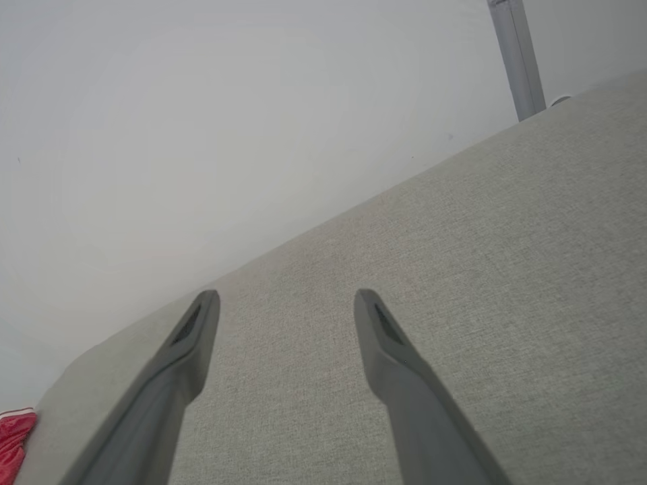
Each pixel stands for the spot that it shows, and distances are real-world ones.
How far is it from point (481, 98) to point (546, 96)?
0.13 meters

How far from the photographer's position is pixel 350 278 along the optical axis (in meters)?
0.33

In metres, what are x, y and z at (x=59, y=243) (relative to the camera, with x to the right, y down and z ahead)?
(-0.548, 0.002, 0.626)

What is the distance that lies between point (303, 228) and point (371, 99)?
25.6 centimetres

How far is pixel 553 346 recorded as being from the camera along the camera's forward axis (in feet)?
0.68

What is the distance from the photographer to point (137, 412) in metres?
0.06

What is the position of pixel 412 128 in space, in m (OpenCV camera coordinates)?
(0.142, -0.185, 0.564)

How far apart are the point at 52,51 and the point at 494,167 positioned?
631 mm

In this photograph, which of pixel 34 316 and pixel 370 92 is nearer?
pixel 370 92

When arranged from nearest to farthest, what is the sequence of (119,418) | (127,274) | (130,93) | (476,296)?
1. (119,418)
2. (476,296)
3. (130,93)
4. (127,274)

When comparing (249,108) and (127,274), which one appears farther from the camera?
(127,274)

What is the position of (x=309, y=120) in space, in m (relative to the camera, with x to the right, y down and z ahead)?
(-0.024, -0.199, 0.544)

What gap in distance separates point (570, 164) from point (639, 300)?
153mm

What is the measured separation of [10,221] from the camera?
58.9cm

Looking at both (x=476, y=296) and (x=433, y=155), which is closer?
(x=476, y=296)

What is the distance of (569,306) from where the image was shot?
0.718 feet

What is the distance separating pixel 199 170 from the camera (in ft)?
1.88

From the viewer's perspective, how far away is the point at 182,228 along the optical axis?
631 mm

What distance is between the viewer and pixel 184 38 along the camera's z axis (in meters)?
0.46

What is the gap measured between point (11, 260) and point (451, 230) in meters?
0.86

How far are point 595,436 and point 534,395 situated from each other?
30 mm

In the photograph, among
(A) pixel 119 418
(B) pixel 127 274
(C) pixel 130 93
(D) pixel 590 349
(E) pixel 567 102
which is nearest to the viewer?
(A) pixel 119 418

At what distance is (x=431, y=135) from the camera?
22.51 inches
